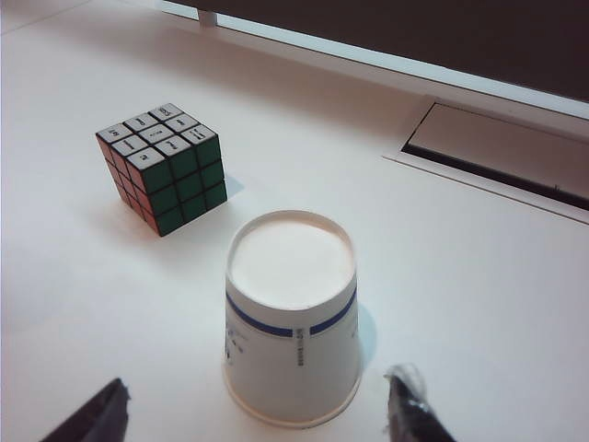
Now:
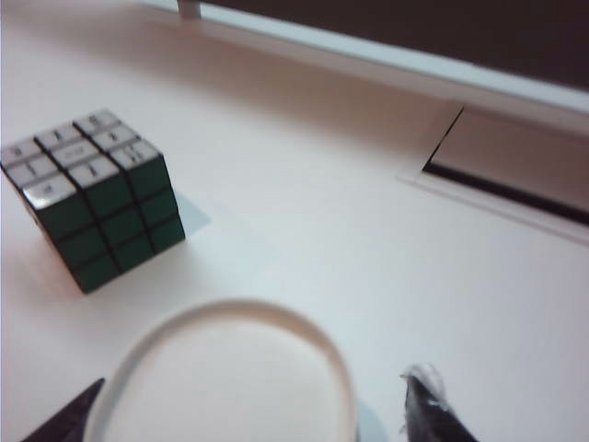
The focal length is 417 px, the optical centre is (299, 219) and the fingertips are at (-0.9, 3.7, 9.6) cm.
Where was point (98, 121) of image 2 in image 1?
[167, 111]
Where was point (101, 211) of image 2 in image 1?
[178, 174]
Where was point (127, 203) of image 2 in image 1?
[194, 169]
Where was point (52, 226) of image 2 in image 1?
[149, 183]
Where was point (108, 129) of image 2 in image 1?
[175, 117]
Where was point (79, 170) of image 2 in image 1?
[163, 145]
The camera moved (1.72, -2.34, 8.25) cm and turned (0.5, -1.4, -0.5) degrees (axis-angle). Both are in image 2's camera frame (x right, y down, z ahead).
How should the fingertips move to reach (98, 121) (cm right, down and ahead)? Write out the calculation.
Same point in image 1: (167, 111)
Lens distortion: small
Corrected for the turn = (167, 111) rotated by (-0.5, 1.4, 0.5) degrees = (179, 115)
Shift in x = 179 - 98 = 81 px
Pixels from centre = 179 - 299 = -120 px
Depth = (focal length * move right - pixels from centre * move ahead) / shift = (417 * 1.72 - (-120) * 8.25) / 81 = (717.24 - (-990)) / 81 = 1707.24 / 81 = 21.1 cm
Right of the camera = (x - centre x) * depth / focal length = (98 - 299) * 21.1 / 417 = -10.2 cm
Down from the camera = (y - centre y) * depth / focal length = (121 - 219) * 21.1 / 417 = -5.0 cm
From the fingertips = (right, down, depth) - fingertips = (-10.2, -5.0, 21.1) - (-0.9, 3.7, 9.6) = (-9.3, -8.7, 11.5) cm
Between the fingers? no
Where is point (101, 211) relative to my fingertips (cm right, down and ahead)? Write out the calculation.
Same point in image 1: (178, 174)
Lens distortion: small
Corrected for the turn = (178, 174) rotated by (-0.5, 1.4, 0.5) degrees = (189, 177)
Shift in x = 189 - 101 = 88 px
Pixels from centre = 189 - 299 = -110 px
Depth = (focal length * move right - pixels from centre * move ahead) / shift = (417 * 1.72 - (-110) * 8.25) / 88 = (717.24 - (-907.5)) / 88 = 1624.74 / 88 = 18.5 cm
Right of the camera = (x - centre x) * depth / focal length = (101 - 299) * 18.5 / 417 = -8.8 cm
Down from the camera = (y - centre y) * depth / focal length = (211 - 219) * 18.5 / 417 = -0.4 cm
From the fingertips = (right, down, depth) - fingertips = (-8.8, -0.4, 18.5) - (-0.9, 3.7, 9.6) = (-7.9, -4.1, 8.9) cm
Between the fingers? no
